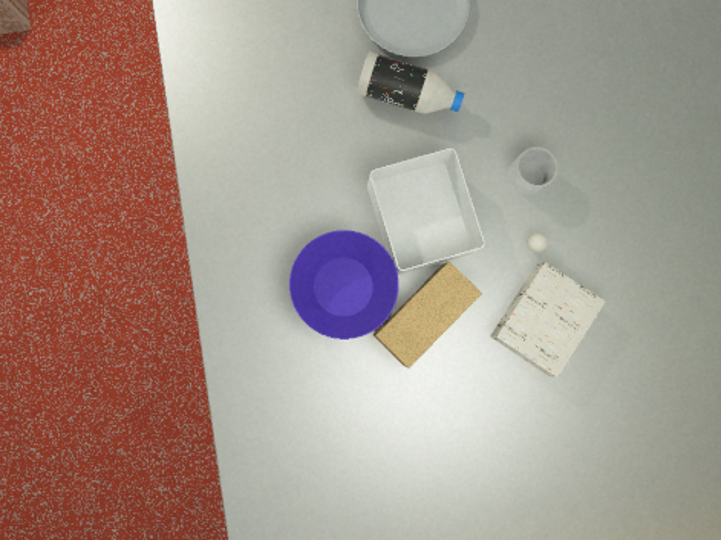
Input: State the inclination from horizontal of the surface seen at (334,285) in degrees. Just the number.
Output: 0
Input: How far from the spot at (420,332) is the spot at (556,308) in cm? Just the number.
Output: 21
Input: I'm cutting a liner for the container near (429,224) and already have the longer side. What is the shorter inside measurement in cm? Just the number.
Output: 13
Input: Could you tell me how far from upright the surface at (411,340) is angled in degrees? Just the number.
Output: 90
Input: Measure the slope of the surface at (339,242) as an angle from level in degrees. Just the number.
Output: 60
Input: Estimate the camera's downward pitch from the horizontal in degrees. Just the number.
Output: 84
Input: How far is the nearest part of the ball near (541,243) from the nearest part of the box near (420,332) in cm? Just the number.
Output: 11
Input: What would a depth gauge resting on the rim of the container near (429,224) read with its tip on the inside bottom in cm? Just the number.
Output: 7
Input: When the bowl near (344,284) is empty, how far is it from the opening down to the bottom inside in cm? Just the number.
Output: 6
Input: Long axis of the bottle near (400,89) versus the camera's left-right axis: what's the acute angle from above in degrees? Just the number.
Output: 17
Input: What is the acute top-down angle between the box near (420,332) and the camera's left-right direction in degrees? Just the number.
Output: 45
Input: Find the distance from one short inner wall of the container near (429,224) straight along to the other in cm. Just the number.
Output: 15
